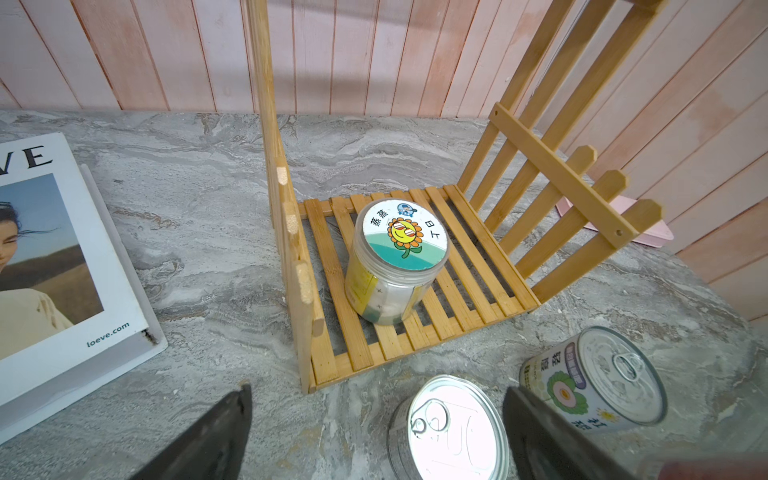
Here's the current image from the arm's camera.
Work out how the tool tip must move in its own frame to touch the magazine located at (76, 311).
left: 8.9 inches, down: 1.7 inches, forward: 3.8 inches

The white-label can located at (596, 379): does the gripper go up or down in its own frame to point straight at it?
down

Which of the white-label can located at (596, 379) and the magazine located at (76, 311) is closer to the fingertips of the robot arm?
the white-label can

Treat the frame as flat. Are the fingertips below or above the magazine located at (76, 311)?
below

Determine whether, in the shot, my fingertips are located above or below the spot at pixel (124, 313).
below

